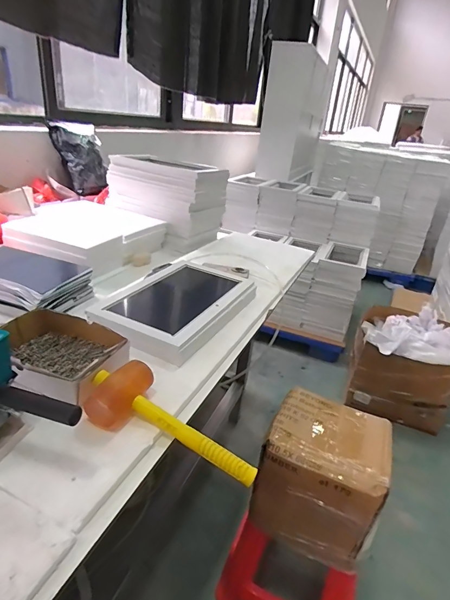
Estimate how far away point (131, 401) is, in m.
0.581
